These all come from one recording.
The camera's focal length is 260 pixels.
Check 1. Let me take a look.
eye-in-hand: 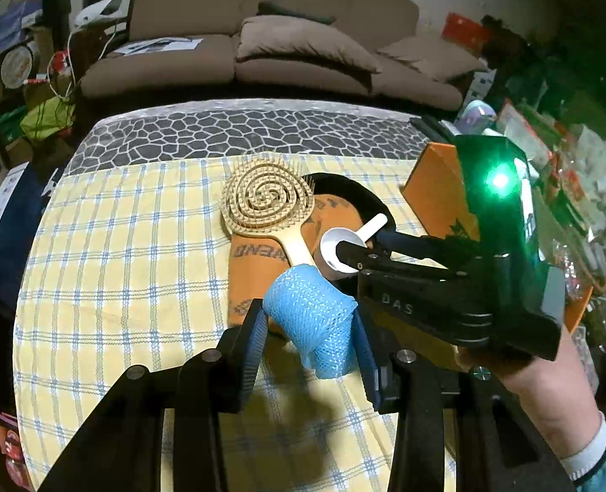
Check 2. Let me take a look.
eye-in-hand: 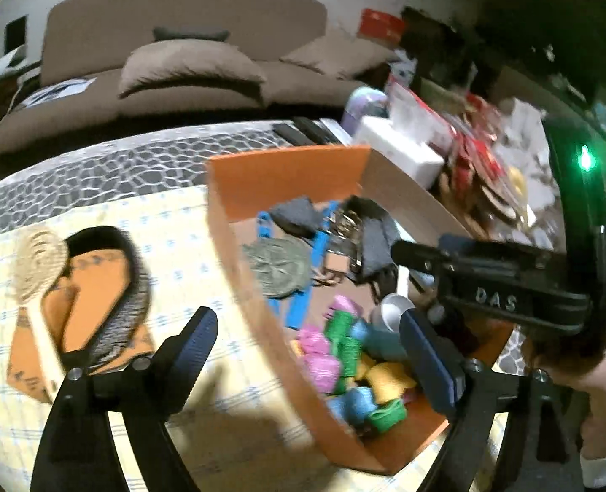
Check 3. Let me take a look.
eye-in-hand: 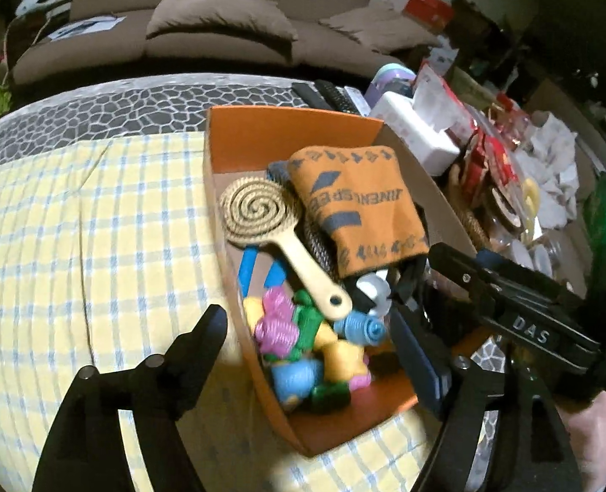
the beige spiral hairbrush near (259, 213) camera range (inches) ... 10
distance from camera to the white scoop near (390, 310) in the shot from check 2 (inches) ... 10
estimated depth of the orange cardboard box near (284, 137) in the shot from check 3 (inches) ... 11
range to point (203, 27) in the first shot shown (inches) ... 35
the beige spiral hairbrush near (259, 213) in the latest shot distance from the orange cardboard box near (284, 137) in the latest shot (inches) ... 4
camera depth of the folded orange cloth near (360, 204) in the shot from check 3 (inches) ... 9
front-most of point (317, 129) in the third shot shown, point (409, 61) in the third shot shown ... point (317, 129) in the third shot shown
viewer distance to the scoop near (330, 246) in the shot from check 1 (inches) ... 9
